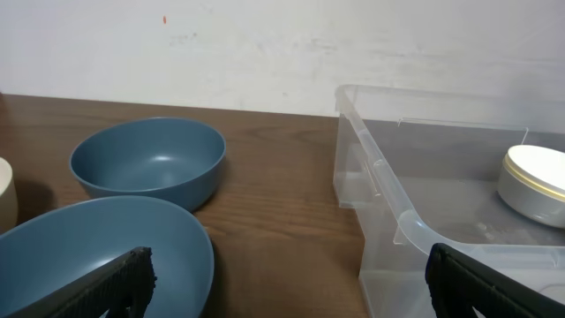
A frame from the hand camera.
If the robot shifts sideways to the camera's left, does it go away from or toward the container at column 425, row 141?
away from
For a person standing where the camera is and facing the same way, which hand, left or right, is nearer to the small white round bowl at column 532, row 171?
right
